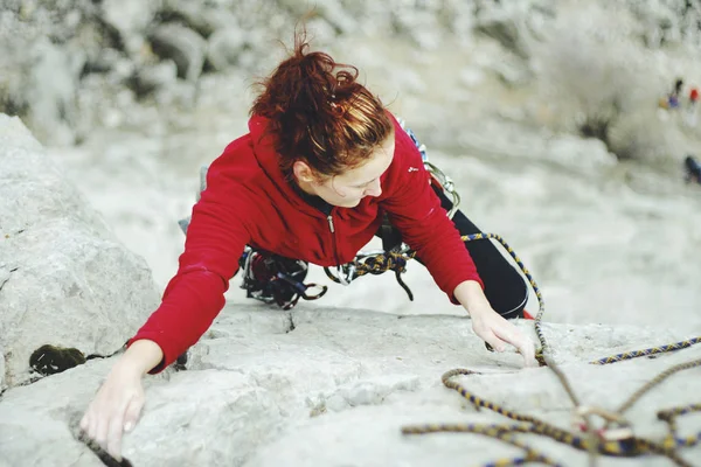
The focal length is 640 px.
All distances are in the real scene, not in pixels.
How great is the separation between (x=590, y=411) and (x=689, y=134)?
470 cm

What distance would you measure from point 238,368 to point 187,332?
0.60ft

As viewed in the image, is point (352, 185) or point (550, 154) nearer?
point (352, 185)

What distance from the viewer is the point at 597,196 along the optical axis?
4.47 m

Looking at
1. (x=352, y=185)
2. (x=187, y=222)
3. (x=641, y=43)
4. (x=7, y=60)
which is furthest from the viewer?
(x=641, y=43)

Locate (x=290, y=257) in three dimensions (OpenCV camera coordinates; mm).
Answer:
(-181, 72, 1933)

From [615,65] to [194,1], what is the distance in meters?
3.51

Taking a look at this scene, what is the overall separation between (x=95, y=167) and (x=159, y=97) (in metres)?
0.99

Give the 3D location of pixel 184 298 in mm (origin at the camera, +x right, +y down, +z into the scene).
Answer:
(-349, 136, 1344)

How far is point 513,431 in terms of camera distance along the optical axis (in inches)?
41.3

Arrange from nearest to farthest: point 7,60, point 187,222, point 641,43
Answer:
1. point 187,222
2. point 7,60
3. point 641,43

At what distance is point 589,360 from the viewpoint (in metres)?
1.55

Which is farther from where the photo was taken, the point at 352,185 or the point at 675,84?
the point at 675,84

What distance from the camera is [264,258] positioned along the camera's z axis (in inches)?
82.5

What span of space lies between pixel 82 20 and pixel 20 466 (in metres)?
4.76

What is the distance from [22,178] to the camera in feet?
6.56

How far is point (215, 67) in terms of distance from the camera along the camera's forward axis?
17.7ft

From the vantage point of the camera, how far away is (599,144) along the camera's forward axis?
504 centimetres

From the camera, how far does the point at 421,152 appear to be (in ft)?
6.64

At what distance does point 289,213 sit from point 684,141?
4326 mm

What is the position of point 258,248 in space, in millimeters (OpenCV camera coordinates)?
(-271, 43, 1892)

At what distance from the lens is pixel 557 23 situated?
5652mm

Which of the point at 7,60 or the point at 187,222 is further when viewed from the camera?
the point at 7,60
